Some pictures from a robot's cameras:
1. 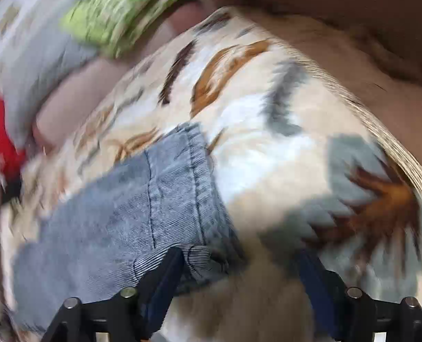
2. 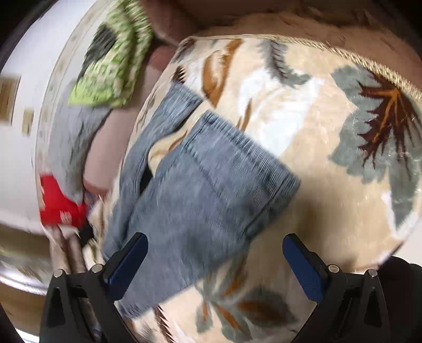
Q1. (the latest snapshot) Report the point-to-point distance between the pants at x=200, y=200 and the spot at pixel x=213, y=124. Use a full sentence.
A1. From the pants at x=200, y=200 to the spot at pixel x=213, y=124 it is 100mm.

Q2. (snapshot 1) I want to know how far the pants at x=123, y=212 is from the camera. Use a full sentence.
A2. The image puts the pants at x=123, y=212 at a depth of 225mm.

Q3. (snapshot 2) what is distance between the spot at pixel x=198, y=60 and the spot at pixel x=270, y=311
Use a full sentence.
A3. Going straight from the spot at pixel x=198, y=60 to the spot at pixel x=270, y=311 covers 462mm.

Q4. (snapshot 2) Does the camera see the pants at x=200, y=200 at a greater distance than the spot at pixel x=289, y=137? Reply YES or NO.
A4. YES

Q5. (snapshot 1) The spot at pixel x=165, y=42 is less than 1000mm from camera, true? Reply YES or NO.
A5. YES

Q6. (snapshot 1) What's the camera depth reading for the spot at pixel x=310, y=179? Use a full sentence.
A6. In camera coordinates, the spot at pixel x=310, y=179 has a depth of 149mm.

